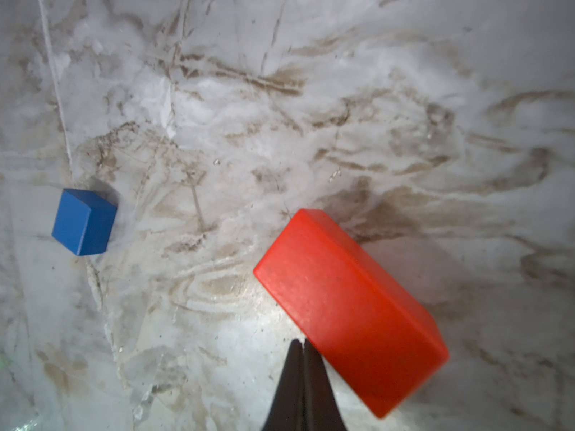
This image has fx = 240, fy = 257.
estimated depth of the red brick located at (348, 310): 77mm
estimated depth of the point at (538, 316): 79mm
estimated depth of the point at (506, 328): 82mm
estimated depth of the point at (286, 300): 86mm
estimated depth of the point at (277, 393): 70mm
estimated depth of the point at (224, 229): 130mm
